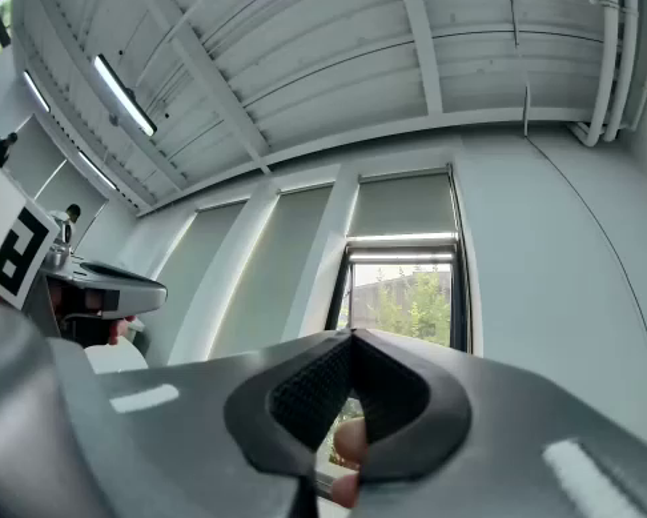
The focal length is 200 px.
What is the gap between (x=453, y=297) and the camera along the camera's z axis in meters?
1.042

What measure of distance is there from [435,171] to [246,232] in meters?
1.649

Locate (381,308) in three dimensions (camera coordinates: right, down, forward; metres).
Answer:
(0.371, 0.329, 1.280)

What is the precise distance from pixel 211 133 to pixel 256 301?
198.5 centimetres

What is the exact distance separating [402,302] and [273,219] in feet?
4.402

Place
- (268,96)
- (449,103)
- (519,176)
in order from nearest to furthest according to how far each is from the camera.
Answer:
(519,176) < (449,103) < (268,96)

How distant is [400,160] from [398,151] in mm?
72

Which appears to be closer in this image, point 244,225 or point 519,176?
point 519,176

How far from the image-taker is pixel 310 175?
67.81 inches

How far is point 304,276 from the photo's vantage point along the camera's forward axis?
3.516ft

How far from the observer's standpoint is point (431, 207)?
1165 millimetres

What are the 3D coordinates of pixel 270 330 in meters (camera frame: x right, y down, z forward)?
(-0.334, 0.455, 1.264)

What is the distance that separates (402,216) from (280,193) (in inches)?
52.29

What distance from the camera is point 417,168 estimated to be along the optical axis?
1324 millimetres

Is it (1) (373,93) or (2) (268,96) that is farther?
(2) (268,96)

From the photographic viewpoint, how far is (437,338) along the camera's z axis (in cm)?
106.1

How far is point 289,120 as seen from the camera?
1607 millimetres

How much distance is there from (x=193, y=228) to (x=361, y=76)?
2.852 meters

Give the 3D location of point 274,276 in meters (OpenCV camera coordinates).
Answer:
(-0.354, 0.128, 1.482)

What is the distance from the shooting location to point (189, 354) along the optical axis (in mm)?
1301

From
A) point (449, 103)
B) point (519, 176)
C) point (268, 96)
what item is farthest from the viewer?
point (268, 96)

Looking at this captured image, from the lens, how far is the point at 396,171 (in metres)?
1.408

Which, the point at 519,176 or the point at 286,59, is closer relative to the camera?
the point at 519,176
